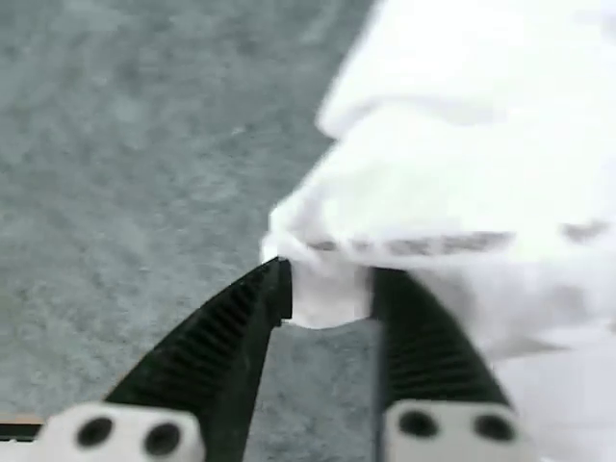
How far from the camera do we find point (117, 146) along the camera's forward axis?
0.427 feet

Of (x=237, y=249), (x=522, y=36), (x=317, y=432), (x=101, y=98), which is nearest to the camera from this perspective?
(x=522, y=36)

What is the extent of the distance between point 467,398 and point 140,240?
0.11 m

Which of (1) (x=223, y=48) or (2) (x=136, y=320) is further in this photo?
(2) (x=136, y=320)

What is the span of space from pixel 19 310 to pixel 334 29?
0.535ft

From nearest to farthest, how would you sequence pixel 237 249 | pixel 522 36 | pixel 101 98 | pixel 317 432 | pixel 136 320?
pixel 522 36 < pixel 101 98 < pixel 237 249 < pixel 136 320 < pixel 317 432

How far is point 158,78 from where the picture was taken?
0.384 feet

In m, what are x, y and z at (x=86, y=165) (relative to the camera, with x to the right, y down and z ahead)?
(-0.067, -0.018, 0.135)

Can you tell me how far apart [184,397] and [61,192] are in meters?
0.09

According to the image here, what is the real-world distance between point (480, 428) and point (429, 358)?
20 millimetres

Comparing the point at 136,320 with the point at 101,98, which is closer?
the point at 101,98

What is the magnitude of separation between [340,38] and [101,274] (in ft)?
0.38

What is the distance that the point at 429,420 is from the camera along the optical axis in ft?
0.25

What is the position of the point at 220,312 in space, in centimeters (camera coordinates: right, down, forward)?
(-2.0, 2.2, 10.9)

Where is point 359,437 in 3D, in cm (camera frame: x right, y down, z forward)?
(2.5, 9.4, 19.4)

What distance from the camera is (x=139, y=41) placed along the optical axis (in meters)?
0.11

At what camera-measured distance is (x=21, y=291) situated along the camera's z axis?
17.0 centimetres

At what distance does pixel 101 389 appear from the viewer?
200 mm

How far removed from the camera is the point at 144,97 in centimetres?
12.1

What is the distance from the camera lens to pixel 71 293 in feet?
0.55

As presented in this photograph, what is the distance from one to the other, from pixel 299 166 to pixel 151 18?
0.174 feet

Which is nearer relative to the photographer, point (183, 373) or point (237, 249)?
point (183, 373)

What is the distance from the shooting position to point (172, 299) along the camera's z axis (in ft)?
0.53
